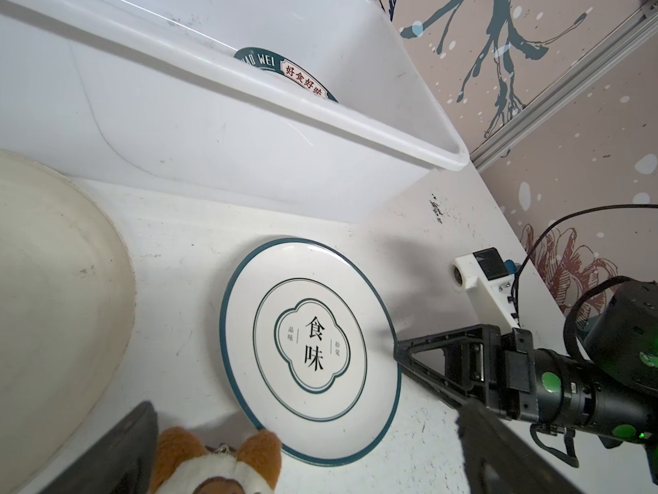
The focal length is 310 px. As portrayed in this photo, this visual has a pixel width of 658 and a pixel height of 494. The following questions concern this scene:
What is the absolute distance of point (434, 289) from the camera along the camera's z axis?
1.433 feet

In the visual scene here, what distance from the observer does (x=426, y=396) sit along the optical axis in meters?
0.333

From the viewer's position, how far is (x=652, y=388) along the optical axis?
242 mm

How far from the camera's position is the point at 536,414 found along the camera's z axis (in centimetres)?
24.3

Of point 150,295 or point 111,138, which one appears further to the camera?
point 150,295

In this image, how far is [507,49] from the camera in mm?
618

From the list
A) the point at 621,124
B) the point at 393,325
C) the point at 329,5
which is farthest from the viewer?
the point at 621,124

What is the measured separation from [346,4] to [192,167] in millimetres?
348

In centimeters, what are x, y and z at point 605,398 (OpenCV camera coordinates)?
(21.7, 11.1, 26.3)

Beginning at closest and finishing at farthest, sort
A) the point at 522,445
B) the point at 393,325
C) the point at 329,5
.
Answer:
the point at 522,445 → the point at 393,325 → the point at 329,5

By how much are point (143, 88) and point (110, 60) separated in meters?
0.020

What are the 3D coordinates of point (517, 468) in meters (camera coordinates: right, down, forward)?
(0.042, 0.047, 0.074)

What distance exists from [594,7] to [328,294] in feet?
2.364

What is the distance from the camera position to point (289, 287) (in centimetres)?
29.5

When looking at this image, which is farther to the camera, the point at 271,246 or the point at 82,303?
the point at 271,246

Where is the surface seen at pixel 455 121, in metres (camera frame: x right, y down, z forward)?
(0.297, -0.278, 0.746)

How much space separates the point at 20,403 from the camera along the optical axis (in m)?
0.154

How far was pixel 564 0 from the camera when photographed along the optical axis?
566 mm

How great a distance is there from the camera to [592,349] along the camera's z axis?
27.1cm

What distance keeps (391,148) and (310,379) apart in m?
0.196

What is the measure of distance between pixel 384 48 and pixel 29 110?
394 millimetres

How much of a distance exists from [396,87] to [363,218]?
0.161 metres

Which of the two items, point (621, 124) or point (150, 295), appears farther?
point (621, 124)
